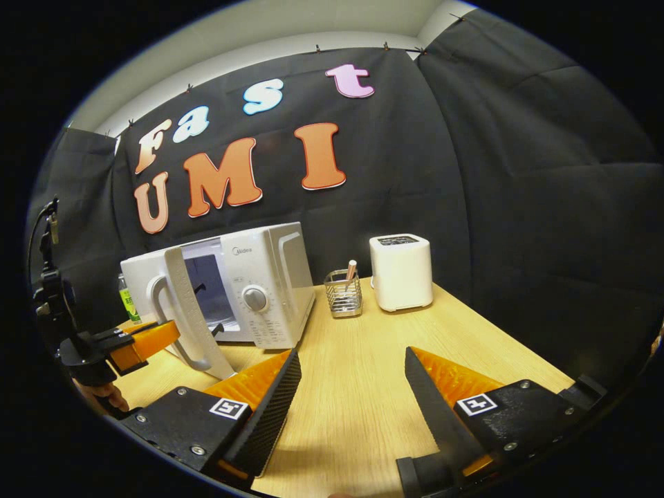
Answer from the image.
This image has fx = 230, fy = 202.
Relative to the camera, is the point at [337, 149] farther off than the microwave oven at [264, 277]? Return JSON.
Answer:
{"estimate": true}
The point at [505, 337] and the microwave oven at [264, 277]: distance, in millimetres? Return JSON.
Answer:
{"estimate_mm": 392}
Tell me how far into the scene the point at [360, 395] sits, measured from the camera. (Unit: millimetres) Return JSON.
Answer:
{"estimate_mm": 216}
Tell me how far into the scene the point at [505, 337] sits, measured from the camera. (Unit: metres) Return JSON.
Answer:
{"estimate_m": 0.236}
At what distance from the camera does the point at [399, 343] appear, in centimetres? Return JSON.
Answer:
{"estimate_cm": 31.8}
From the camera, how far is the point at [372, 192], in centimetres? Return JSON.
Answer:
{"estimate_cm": 74.7}
